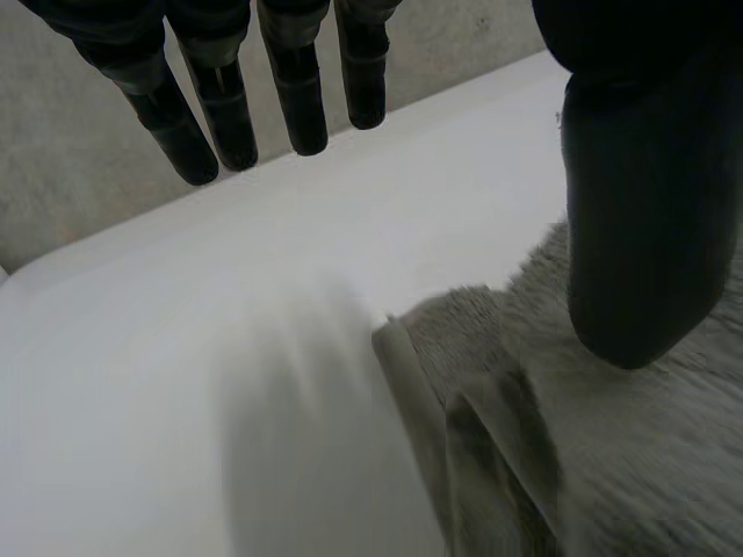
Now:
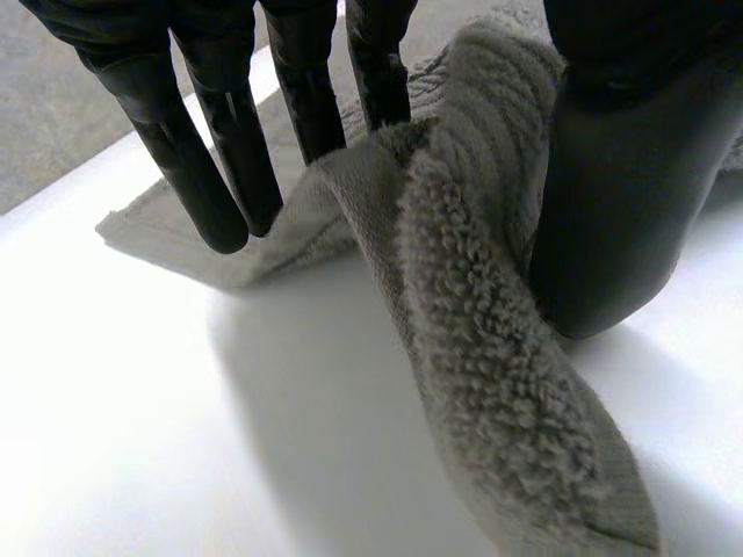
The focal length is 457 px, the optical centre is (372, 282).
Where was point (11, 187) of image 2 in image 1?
[121, 206]
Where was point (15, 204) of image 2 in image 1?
[121, 221]
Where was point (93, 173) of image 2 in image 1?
[192, 210]
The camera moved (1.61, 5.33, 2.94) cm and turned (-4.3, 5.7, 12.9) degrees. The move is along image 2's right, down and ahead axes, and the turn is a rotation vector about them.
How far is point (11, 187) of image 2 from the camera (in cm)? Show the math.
In image 1: (121, 206)
Lens distortion: small
With the camera's turn undone = (121, 206) rotated by (4.3, -5.7, -12.9) degrees = (39, 233)
Disparity in y = 233 - 187 = 46 px
Pixels from centre = 233 - 282 = -49 px
Depth = (focal length · move down - pixels from centre · move ahead) / disparity = (457 · 5.33 - (-49) · 2.94) / 46 = (2435.81 - (-144.06)) / 46 = 2579.87 / 46 = 56.1 cm
